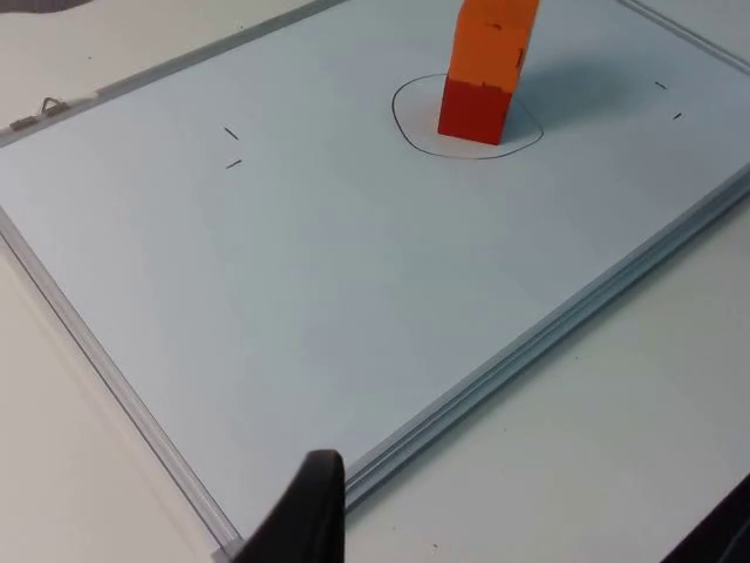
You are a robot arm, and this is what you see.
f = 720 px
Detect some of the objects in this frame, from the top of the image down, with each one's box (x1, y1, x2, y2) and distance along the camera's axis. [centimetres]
whiteboard: [0, 0, 750, 534]; 49.8 cm
orange and red block: [438, 0, 539, 145]; 49.2 cm

